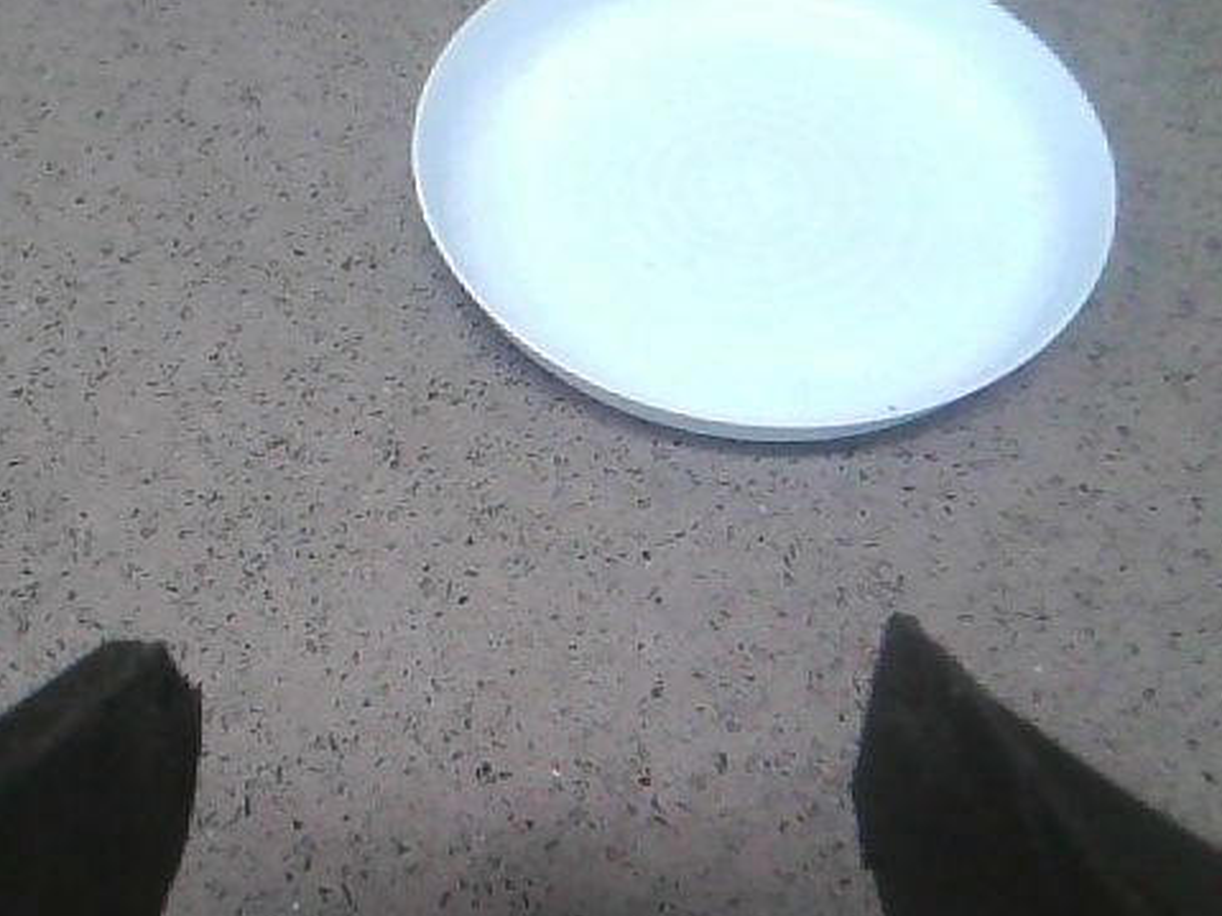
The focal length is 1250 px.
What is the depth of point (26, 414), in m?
0.308
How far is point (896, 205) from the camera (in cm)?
34.8
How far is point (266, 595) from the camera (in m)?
0.281
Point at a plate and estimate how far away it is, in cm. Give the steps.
Position in the image: (764, 177)
Edges: (417, 183), (1113, 183)
Size in pixels = 1113 - 417 = 696 px
Actual size ≈ 18.0 cm
Depth = focal length * actual size / size in pixels = 1250 * 18.0 / 696 = 32.3 cm
